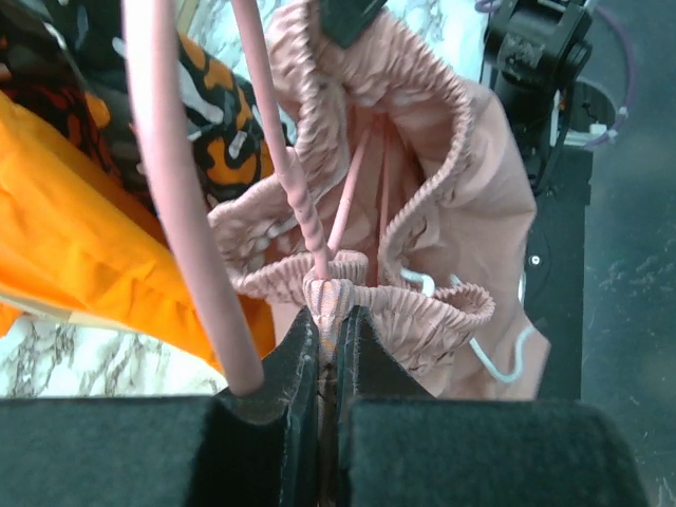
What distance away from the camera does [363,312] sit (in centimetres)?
13.7

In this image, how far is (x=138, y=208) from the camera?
10.77 inches

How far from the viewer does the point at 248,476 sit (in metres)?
0.04

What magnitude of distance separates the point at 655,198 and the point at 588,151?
8.1cm

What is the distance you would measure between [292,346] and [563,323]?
37.7 centimetres

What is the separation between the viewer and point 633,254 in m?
0.42

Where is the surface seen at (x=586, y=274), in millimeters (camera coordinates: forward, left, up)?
(425, -239, -20)

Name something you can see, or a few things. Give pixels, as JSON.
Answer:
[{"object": "hanger", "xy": [294, 180]}, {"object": "waistband", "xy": [436, 137]}]

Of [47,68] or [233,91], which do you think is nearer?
[47,68]

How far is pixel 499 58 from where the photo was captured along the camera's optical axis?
407mm

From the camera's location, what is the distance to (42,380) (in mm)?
465

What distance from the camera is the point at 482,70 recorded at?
0.53 metres

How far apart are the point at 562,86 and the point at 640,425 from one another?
30.5 centimetres

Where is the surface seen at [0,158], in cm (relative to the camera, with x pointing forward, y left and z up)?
(16.8, 12.1, 3.4)

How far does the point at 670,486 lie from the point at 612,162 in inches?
12.12

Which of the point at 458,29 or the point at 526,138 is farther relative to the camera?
the point at 458,29

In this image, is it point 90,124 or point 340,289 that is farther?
point 90,124

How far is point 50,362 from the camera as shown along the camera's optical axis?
0.47m
